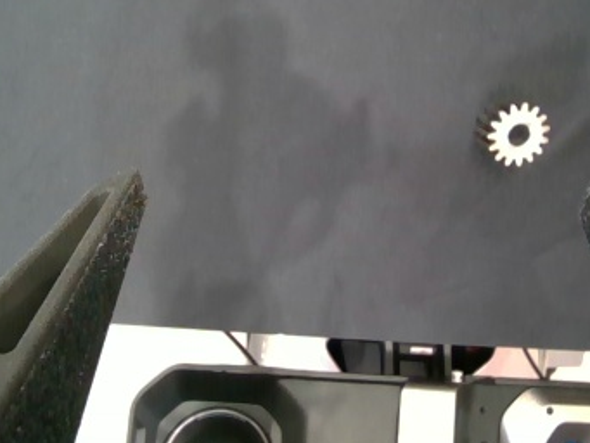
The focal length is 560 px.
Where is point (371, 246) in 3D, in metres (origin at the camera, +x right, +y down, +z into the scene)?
(0.056, 0.018, 0.410)

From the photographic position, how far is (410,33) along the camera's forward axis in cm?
35.8

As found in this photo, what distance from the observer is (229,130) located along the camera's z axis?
374 millimetres

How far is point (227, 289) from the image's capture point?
415 mm

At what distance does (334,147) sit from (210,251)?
0.115 m

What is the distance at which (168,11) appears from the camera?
0.345 m

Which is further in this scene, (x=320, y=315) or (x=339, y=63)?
(x=320, y=315)

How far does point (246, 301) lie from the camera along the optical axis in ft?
1.376

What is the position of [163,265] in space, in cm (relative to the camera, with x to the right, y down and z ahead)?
(-9.3, 3.1, 40.5)

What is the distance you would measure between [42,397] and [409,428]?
469 millimetres

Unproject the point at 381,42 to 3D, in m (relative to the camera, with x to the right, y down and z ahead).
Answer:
(0.056, -0.116, 0.359)

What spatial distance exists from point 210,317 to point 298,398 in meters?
0.123

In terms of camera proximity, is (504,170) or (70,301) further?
(504,170)

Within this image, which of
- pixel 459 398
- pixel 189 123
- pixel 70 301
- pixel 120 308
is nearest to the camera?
pixel 70 301

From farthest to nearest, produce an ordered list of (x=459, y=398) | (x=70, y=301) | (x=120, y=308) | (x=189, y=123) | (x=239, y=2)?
(x=459, y=398), (x=120, y=308), (x=189, y=123), (x=239, y=2), (x=70, y=301)

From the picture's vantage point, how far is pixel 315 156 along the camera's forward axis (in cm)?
38.4

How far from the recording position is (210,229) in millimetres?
398

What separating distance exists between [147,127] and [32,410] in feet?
1.020

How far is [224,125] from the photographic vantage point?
373 millimetres

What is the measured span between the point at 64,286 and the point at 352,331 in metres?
0.362

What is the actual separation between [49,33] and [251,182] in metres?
0.155

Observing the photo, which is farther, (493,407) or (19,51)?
(493,407)

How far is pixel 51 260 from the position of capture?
97 millimetres
